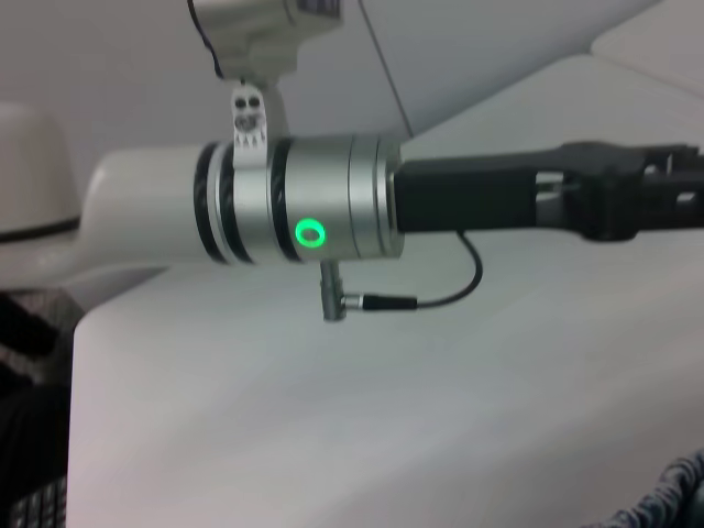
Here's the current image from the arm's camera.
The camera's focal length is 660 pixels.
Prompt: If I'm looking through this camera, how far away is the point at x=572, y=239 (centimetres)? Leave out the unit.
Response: 47.9

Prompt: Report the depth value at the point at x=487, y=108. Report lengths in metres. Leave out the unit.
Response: 0.664

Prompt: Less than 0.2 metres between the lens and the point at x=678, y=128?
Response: No.

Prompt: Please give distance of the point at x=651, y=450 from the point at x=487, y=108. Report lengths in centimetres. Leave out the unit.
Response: 40.9

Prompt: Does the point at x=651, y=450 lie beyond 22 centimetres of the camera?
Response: Yes.

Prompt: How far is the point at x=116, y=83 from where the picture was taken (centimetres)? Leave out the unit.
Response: 58.3

